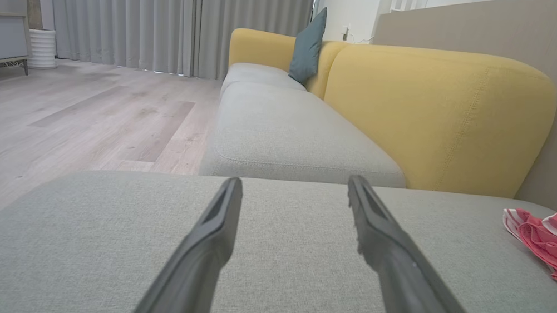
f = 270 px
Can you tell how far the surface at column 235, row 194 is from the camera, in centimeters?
9.7 centimeters

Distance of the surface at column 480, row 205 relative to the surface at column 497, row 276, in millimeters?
244 millimeters

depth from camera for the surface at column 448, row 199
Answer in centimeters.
52.7 centimeters

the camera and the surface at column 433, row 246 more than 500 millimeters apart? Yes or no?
no

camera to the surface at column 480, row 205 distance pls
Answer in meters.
0.520 meters

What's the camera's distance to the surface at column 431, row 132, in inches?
28.4 inches

